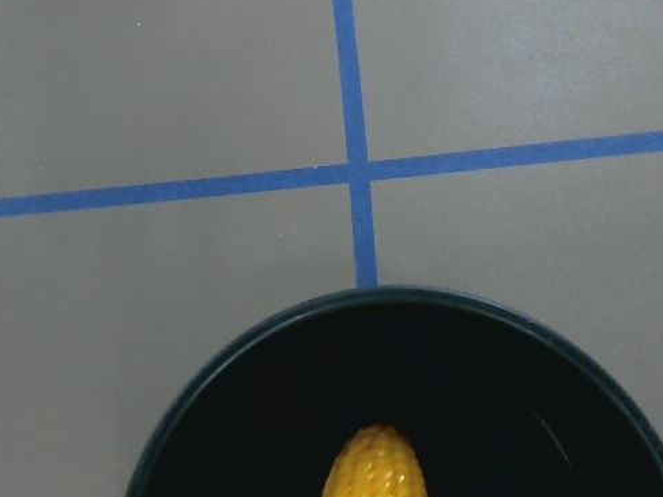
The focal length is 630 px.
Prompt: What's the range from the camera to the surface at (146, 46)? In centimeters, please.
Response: 34.1 centimeters

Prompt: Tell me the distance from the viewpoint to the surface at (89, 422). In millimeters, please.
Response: 291 millimeters

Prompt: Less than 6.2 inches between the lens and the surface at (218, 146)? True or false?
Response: false

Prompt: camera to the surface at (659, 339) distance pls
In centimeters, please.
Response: 27.2 centimeters

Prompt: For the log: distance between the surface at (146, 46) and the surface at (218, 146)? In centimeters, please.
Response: 7.2 centimeters

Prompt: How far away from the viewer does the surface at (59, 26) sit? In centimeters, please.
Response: 35.1 centimeters

